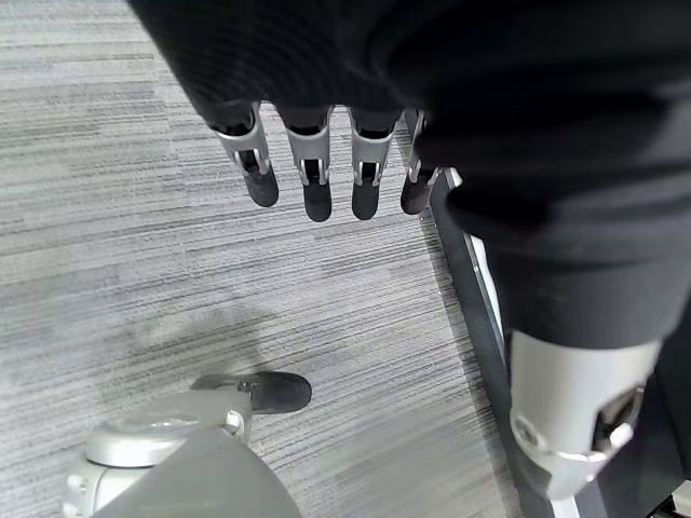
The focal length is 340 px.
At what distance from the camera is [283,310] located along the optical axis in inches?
21.85

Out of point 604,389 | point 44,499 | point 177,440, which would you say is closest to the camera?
point 604,389

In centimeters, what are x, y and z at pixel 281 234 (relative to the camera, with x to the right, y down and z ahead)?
(-12.1, -7.4, 56.9)

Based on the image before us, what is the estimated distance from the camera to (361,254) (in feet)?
1.982

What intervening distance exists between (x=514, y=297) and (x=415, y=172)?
90 mm

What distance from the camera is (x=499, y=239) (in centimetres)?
6.3

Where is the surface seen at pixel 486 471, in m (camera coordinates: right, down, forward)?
(0.240, 0.347, 0.610)

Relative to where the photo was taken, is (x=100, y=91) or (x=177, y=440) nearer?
(x=177, y=440)

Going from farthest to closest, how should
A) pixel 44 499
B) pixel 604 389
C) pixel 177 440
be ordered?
1. pixel 44 499
2. pixel 177 440
3. pixel 604 389

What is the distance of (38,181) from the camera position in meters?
0.486

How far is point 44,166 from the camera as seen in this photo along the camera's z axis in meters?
0.491

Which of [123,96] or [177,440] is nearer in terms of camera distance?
[177,440]

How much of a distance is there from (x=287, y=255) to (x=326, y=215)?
1.245ft

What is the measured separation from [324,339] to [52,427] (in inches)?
15.29

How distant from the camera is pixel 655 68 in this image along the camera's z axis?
0.136 ft

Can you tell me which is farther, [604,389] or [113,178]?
[113,178]

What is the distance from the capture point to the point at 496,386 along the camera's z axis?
0.605m

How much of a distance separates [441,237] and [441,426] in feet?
1.131

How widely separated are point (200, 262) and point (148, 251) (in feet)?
0.241

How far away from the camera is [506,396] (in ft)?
1.936

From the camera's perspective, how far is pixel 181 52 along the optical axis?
6.7cm

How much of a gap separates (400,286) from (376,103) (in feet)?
1.808

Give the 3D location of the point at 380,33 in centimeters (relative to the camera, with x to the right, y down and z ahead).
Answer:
(0.4, -3.9, 5.5)
